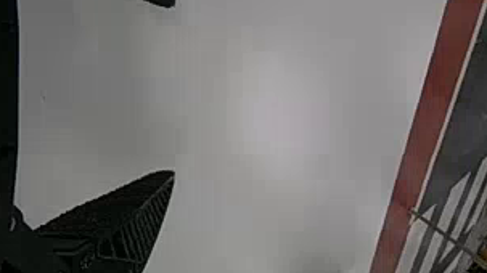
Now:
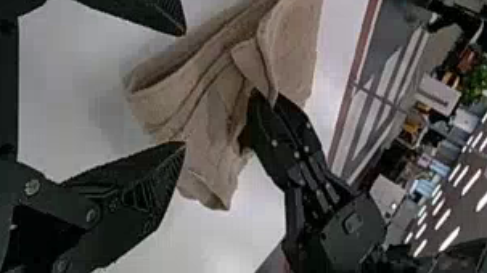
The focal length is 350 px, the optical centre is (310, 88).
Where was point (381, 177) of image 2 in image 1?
out of view
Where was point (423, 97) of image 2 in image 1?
out of view
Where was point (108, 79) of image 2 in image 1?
out of view
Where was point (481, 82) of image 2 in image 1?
out of view
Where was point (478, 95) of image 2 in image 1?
out of view
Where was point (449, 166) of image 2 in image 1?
out of view
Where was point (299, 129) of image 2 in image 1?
out of view
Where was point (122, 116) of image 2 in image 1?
out of view
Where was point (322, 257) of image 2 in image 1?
out of view
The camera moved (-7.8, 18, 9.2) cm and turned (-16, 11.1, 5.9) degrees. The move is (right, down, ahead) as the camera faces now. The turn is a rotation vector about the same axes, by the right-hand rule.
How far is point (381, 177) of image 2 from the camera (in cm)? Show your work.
In image 1: out of view, so can't triangulate
Depth by eye ≈ 665.3 cm
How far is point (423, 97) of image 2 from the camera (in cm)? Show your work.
In image 1: out of view, so can't triangulate
Depth by eye ≈ 785.8 cm
